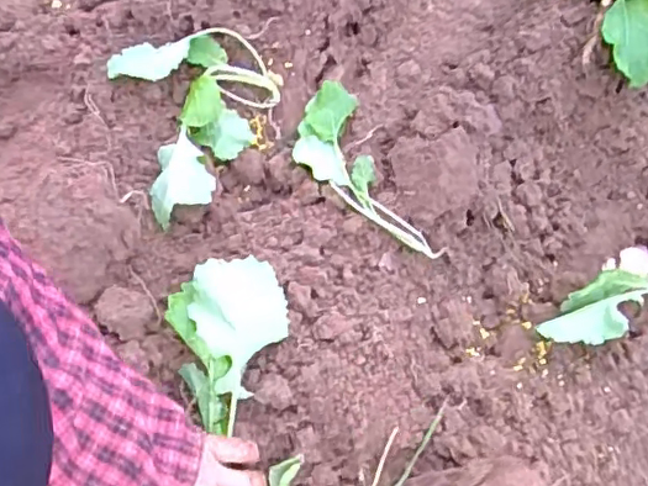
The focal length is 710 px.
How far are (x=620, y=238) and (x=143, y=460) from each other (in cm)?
42.5

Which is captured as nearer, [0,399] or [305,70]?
[0,399]

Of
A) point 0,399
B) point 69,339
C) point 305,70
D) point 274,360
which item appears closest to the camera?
point 0,399

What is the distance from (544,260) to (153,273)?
332 mm

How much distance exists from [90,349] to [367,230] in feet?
0.781

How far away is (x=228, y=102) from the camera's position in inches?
24.60

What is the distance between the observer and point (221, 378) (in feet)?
1.573

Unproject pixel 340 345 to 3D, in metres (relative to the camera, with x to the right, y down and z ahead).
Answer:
(0.012, 0.076, 0.519)

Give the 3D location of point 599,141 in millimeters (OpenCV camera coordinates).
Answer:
(241, -89, 620)

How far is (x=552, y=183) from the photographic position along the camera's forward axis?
24.62 inches

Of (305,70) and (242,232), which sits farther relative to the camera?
(305,70)

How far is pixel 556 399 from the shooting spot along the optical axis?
561 millimetres

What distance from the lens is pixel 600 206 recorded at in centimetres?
61.3

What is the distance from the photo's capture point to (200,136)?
58.3 cm

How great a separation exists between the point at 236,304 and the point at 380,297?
120 millimetres

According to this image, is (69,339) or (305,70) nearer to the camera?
(69,339)

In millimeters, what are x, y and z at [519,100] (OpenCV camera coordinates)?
(163, -119, 592)

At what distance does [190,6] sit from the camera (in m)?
0.607

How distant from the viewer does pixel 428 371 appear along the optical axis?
55.2 cm

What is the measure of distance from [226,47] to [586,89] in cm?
31.6

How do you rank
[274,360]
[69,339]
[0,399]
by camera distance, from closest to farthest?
1. [0,399]
2. [69,339]
3. [274,360]

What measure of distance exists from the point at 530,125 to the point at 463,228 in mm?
110

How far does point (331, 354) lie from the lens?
51.4 cm
